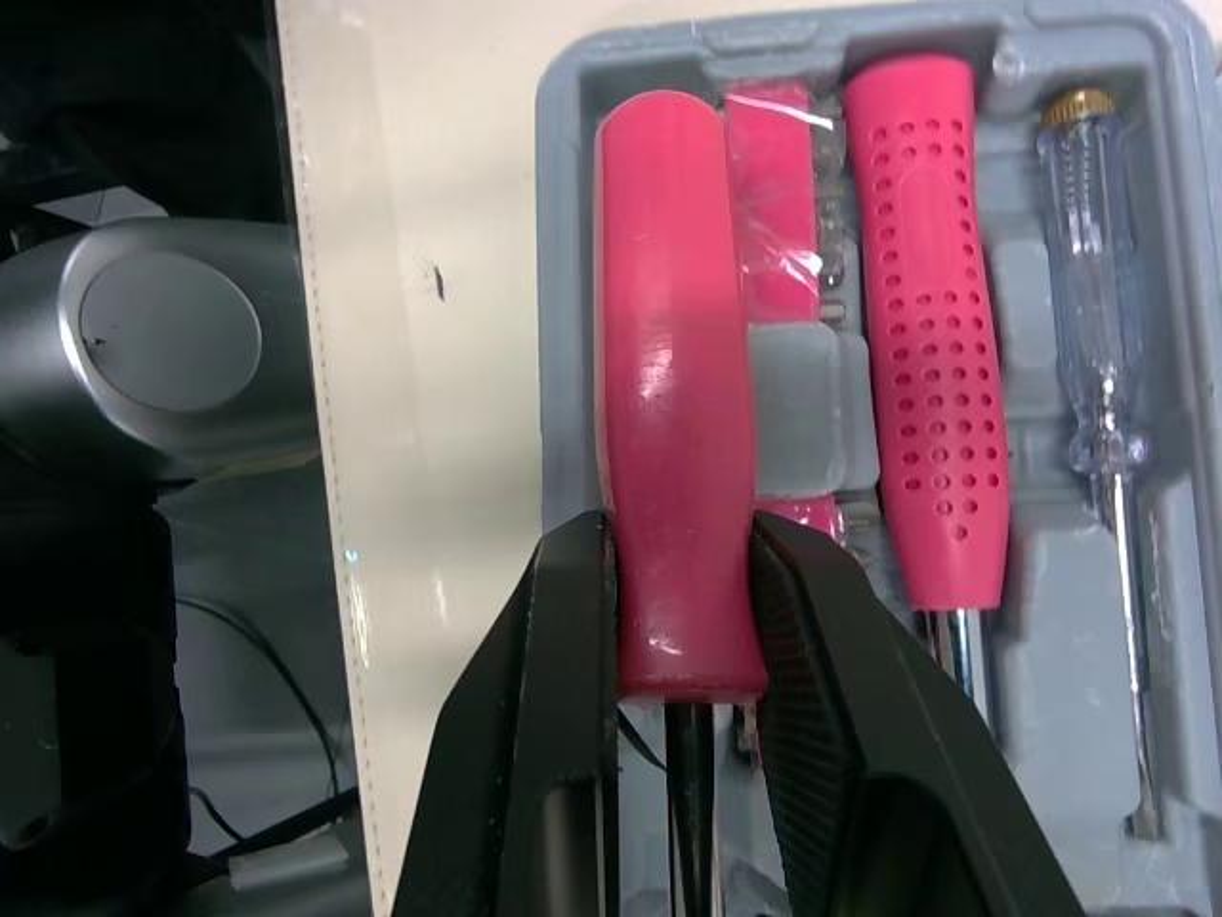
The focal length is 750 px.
(1) Looking at this picture, how long is the pink textured grip near (940, 411)?
Solution: 3.8in
(2) How wide is the pink textured grip near (940, 411), for grasping purposes?
Solution: 0.8in
